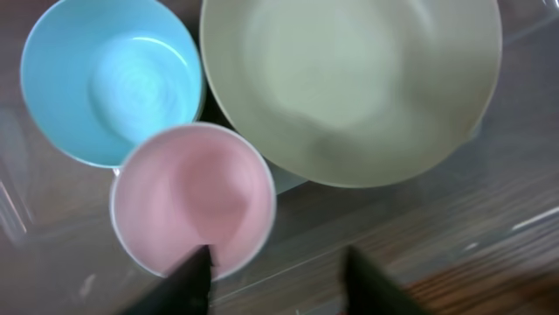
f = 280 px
**Question:** From where the camera sits, does point (365, 255) lie nearer than point (279, 110)? Write 1 for yes and 0 for no.
**Answer:** 0

**Question:** How far does point (326, 268) lie from the point of view of this shot? No need to be exact. Tell me briefly.
**Answer:** Close to 0.27 meters.

**Question:** Find the distance between point (113, 288) and the camera. No need to be exact. Tell me briefly.
**Answer:** 0.27 meters, roughly.

**Question:** Depth reading at point (113, 151)? No need to be exact. Tell me briefly.
**Answer:** That's 0.21 meters.

**Question:** Which sits in front relative to the camera, point (272, 27) or point (534, 66)? Tell me briefly.
**Answer:** Point (272, 27) is closer.

